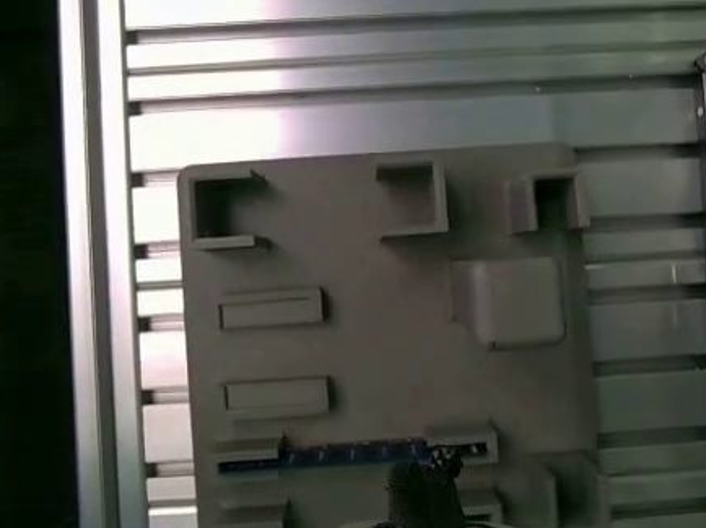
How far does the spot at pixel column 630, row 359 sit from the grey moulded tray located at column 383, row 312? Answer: 141 millimeters.
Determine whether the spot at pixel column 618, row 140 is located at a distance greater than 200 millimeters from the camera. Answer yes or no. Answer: Yes.
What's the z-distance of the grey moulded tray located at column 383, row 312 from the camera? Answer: 347 millimeters.
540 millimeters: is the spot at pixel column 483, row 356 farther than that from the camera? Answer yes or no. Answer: No.
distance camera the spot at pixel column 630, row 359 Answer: 353 millimeters.
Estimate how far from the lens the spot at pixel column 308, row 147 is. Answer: 354 millimeters.
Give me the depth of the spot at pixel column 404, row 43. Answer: 353 millimeters.
